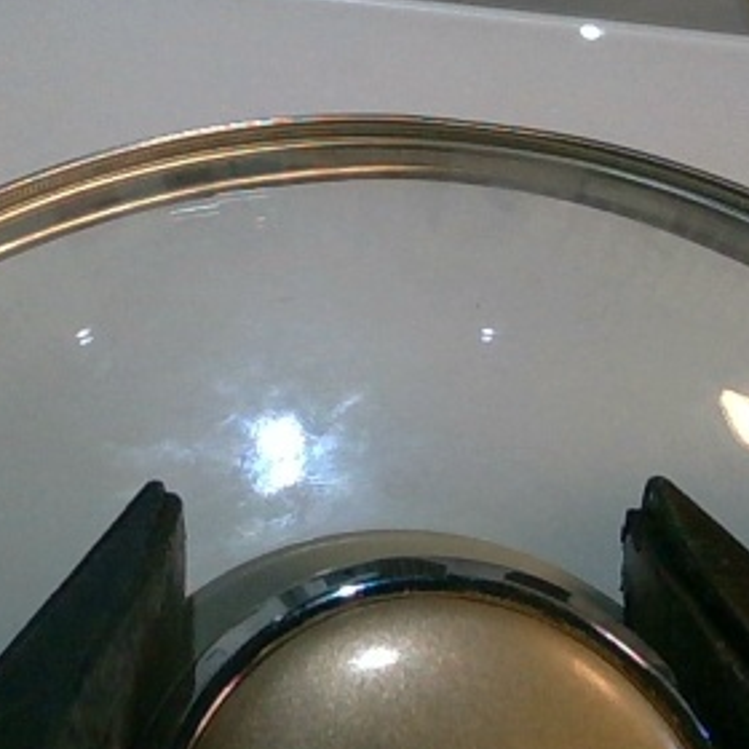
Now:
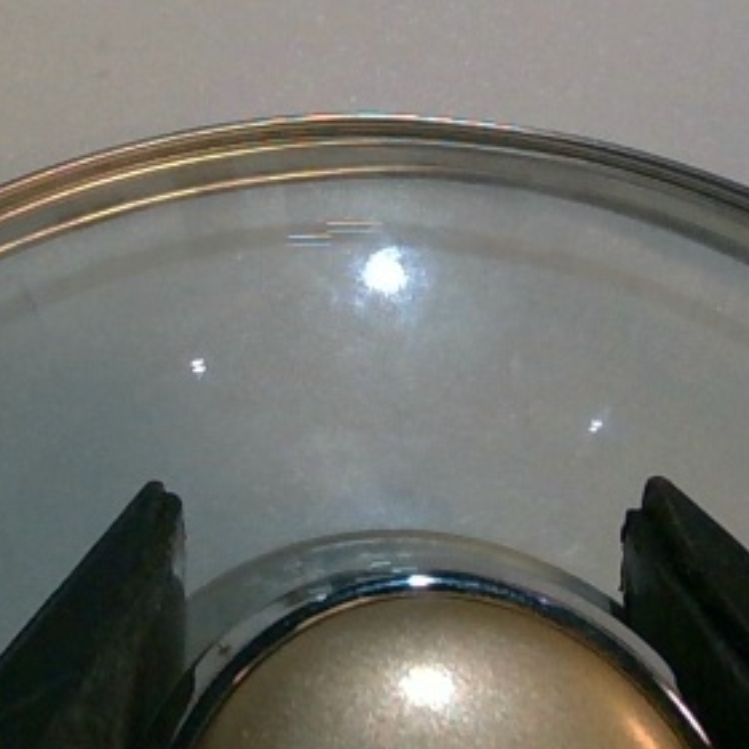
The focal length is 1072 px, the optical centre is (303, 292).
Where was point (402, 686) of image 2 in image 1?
moved
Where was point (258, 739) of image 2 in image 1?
moved
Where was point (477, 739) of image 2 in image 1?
moved
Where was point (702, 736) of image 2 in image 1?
on the gripper
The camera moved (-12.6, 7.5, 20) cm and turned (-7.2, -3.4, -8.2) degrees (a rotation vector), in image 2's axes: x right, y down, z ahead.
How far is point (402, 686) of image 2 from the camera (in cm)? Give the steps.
Same point in image 1: it moved, so can't triangulate
Depth by eye ~ 7.6 cm
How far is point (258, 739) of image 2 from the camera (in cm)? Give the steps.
Same point in image 1: it moved, so can't triangulate
Depth by eye ~ 7.4 cm
